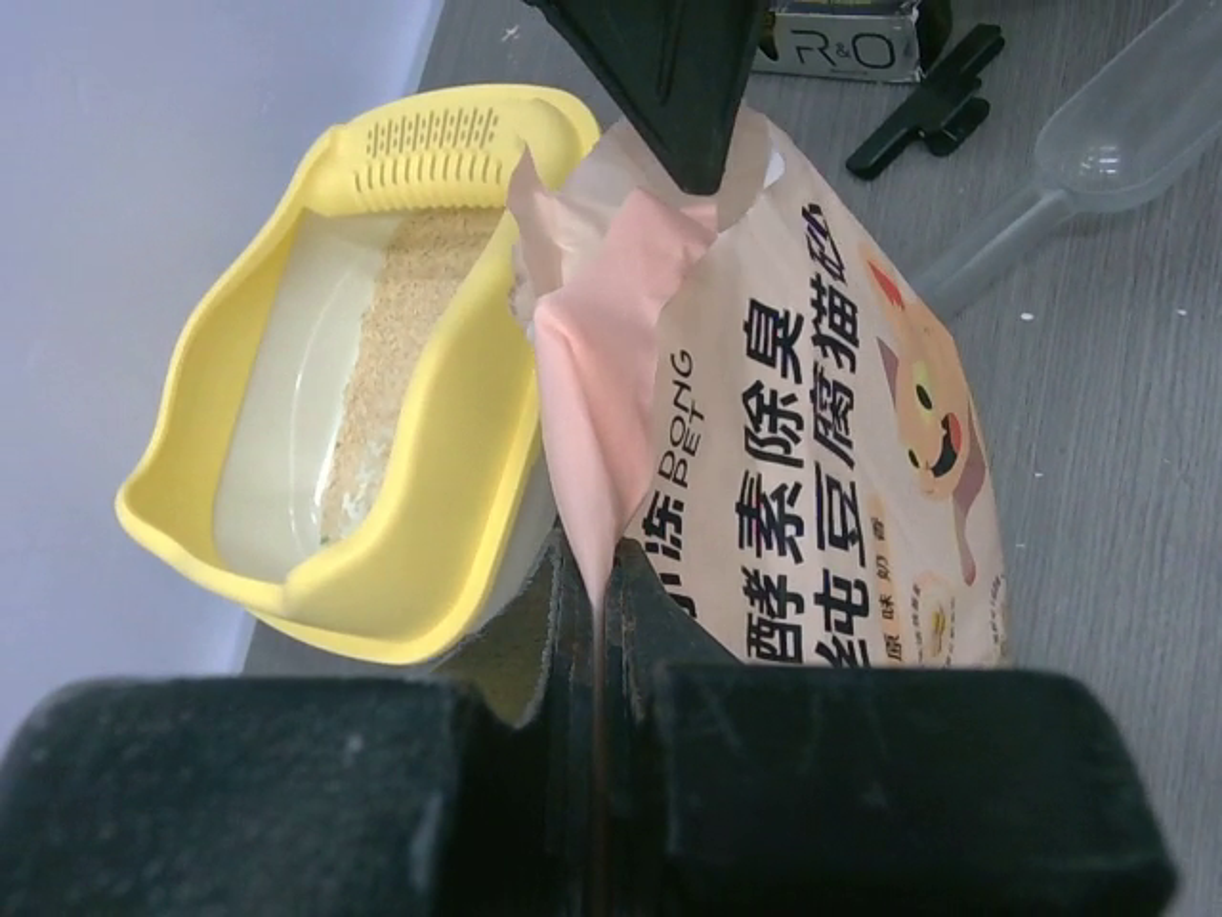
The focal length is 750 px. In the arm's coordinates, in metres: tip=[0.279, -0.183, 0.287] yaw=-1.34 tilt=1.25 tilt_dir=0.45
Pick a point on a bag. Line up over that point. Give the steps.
Bag: at (757, 405)
Going straight down, the gripper lands at: (890, 639)
Error right in the image: about 0.015 m (as if seen from straight overhead; perspective puts the point's pixel left of the landing spot)
Error up in the image: about 0.049 m
Image right, in the arm's axes = (cos(yaw), sin(yaw)) = (cos(-1.34), sin(-1.34)) = (0.229, -0.973)
Image up, in the arm's axes = (-sin(yaw), cos(yaw)) = (0.973, 0.229)
Move = error right * image right + error up * image up = 0.015 * (0.229, -0.973) + 0.049 * (0.973, 0.229) = (0.051, -0.003) m
Target = tip + move = (0.279, -0.183) + (0.051, -0.003) = (0.330, -0.186) m
Distance to move = sqrt(0.051^2 + (-0.003)^2) = 0.051 m
Lined up before the move (within 0.02 m)? 0.051 >= 0.02, so no
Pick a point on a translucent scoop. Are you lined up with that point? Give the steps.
Translucent scoop: at (1142, 119)
Going straight down, the gripper lands at: (890, 639)
Error right in the image: about 0.147 m
Error up in the image: about 0.242 m
Image right, in the arm's axes = (cos(yaw), sin(yaw)) = (cos(-1.34), sin(-1.34)) = (0.229, -0.973)
Image up, in the arm's axes = (-sin(yaw), cos(yaw)) = (0.973, 0.229)
Move = error right * image right + error up * image up = 0.147 * (0.229, -0.973) + 0.242 * (0.973, 0.229) = (0.269, -0.088) m
Target = tip + move = (0.279, -0.183) + (0.269, -0.088) = (0.548, -0.271) m
Distance to move = sqrt(0.269^2 + (-0.088)^2) = 0.283 m
Lined up (within 0.02 m)? 0.283 >= 0.02, so no
